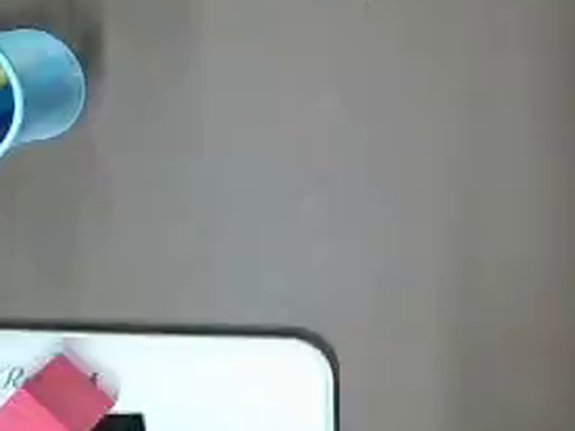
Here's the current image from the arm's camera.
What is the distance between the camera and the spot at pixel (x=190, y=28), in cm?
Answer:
59.8 cm, roughly.
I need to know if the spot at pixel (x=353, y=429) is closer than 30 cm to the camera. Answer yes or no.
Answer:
no
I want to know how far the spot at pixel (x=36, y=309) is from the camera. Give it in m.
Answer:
0.678 m or so.
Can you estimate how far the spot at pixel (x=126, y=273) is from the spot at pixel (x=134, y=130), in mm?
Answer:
My estimate is 112 mm.
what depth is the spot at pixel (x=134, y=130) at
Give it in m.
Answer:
Close to 0.626 m.
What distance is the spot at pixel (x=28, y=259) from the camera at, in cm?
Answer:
It's about 66.9 cm away.
